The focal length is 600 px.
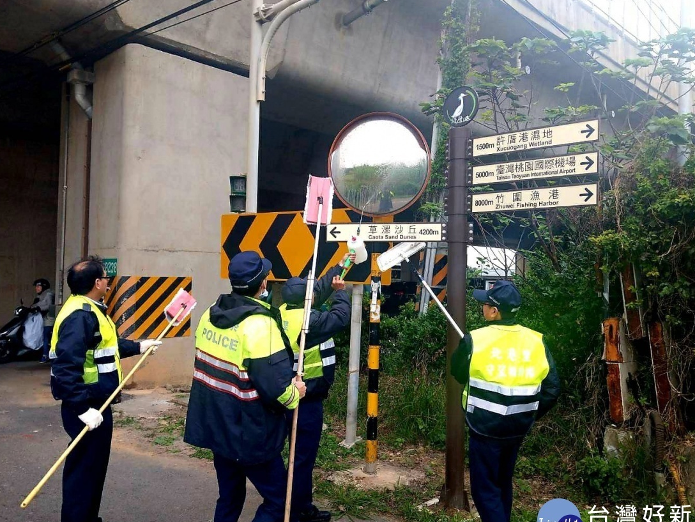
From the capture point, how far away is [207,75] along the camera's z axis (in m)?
9.06

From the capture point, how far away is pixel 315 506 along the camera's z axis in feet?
14.1

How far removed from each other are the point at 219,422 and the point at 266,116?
10203 millimetres

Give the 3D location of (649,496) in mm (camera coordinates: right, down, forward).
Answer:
(2222, 1732, 4393)

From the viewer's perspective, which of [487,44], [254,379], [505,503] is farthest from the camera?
[487,44]

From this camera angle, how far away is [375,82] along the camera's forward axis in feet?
37.0

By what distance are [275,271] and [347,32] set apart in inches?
248

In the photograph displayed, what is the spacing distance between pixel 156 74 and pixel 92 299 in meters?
5.62

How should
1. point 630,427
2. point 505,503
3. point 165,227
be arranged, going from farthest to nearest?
point 165,227 > point 630,427 > point 505,503

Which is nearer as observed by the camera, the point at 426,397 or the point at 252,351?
the point at 252,351

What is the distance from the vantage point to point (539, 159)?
420cm

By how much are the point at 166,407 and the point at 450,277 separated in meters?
4.44

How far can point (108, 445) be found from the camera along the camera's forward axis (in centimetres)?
388

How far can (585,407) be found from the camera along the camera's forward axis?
5.04m

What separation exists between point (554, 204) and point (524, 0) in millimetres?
7372

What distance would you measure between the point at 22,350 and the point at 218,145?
521cm

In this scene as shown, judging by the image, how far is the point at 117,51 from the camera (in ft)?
28.3

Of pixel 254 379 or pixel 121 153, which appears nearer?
pixel 254 379

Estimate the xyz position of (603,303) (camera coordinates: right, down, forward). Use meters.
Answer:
(2.20, 0.36, 5.16)

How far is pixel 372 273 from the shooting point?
202 inches

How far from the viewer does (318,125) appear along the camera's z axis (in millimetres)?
12888

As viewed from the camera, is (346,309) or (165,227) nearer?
(346,309)

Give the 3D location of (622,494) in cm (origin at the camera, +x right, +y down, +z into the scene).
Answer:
(206, 175, 447)
